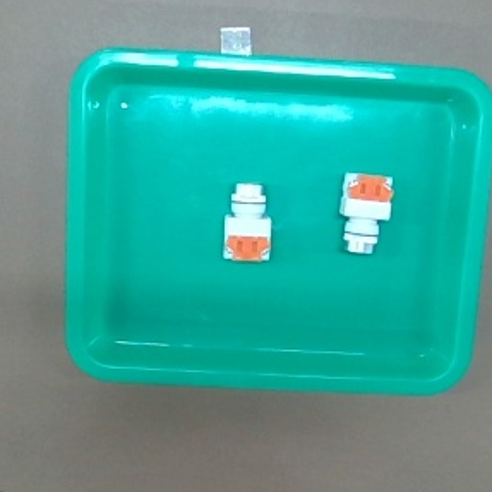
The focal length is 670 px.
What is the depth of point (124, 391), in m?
0.573
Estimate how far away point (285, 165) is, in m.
0.547
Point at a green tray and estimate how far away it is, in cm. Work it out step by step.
Location: (170, 127)
Endpoints: (69, 211), (485, 235)
Span in the image = √((485 - 69)² + (235 - 211)²) = 417 px
Actual span ≈ 33.0 cm
Depth = focal length × actual span / span in the image = 670 × 33.0 / 417 = 53.0 cm
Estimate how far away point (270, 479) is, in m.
0.589
